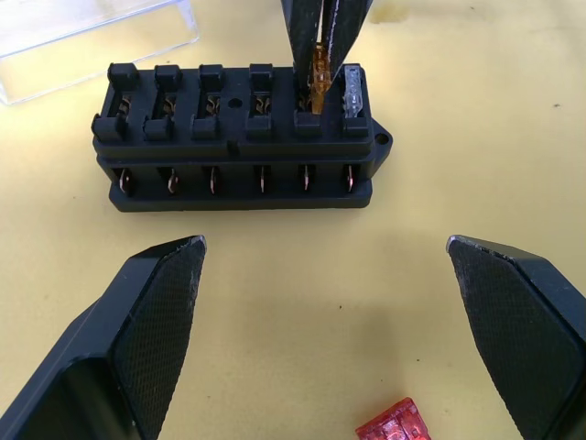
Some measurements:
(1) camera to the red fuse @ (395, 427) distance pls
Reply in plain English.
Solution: About 9.2 cm.
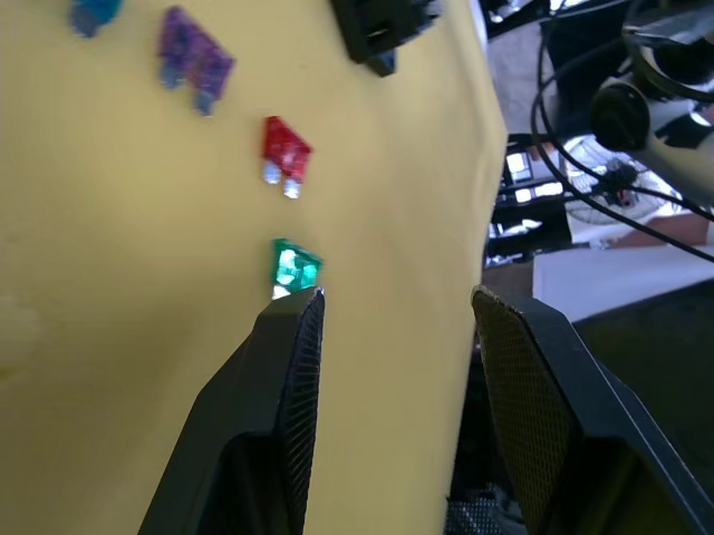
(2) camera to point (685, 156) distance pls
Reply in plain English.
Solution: About 36.1 cm.
